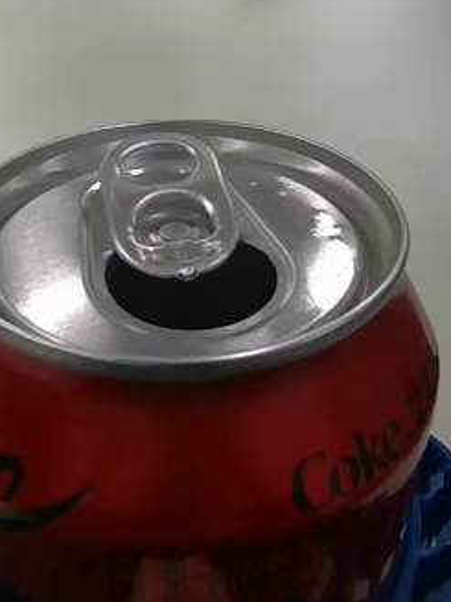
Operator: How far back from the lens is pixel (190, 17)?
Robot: 47 cm
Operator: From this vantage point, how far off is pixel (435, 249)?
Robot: 30 cm
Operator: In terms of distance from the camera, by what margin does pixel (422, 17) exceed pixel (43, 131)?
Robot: 15 cm
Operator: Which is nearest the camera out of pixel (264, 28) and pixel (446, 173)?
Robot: pixel (446, 173)
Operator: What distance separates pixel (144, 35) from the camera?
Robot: 44 cm
